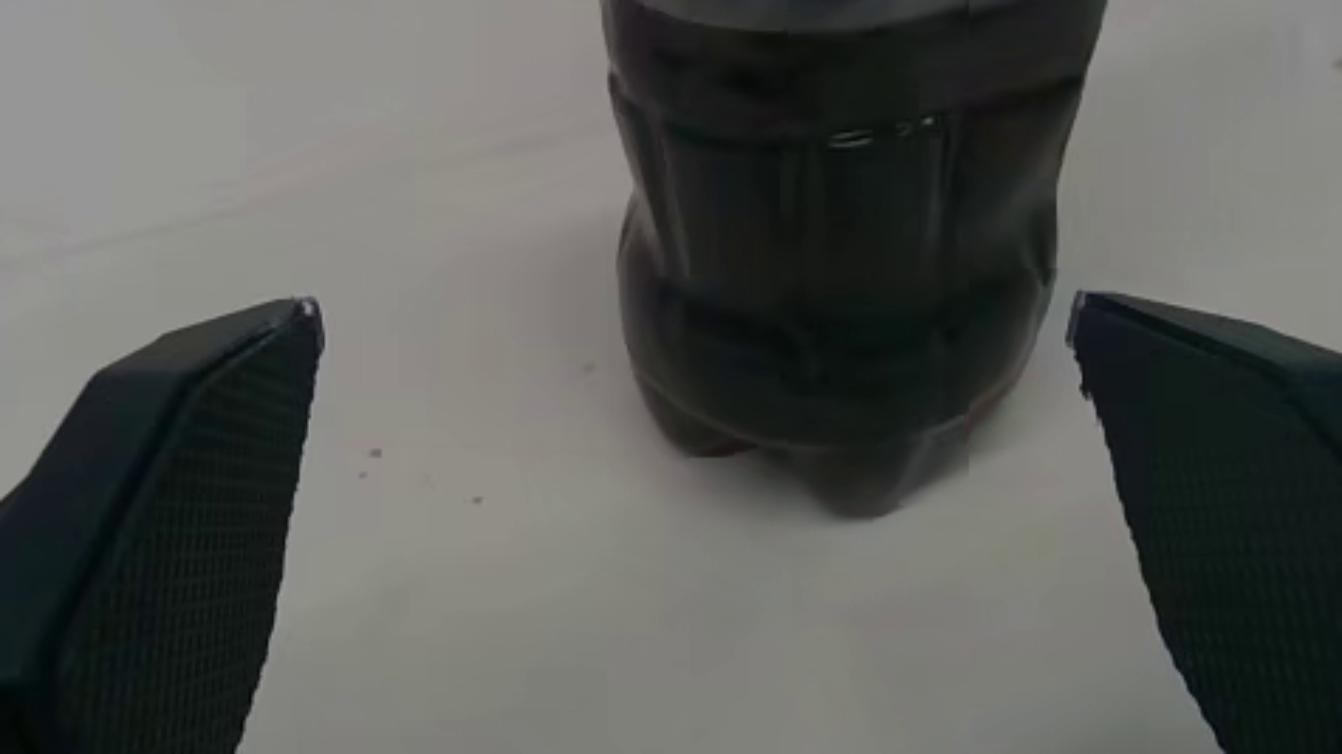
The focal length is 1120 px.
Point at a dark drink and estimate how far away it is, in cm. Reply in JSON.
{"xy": [848, 55], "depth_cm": 11.6}
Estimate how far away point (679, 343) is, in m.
0.149
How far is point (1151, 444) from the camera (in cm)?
9.0
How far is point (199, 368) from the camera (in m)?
0.079
